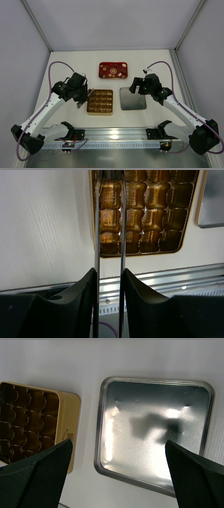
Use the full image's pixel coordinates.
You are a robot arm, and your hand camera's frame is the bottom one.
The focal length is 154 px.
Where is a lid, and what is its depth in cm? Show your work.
Pixel: (152, 428)
Edges: (96, 429), (206, 441)
Apparent size = sqrt((206 - 96)^2 + (441 - 429)^2) = 111 px
Real size ≈ 19.1 cm
Distance = focal length * real size / apparent size = 154 * 19.1 / 111 = 26.5 cm
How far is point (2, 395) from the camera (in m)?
0.329
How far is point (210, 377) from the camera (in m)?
0.223
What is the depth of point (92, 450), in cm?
31.4
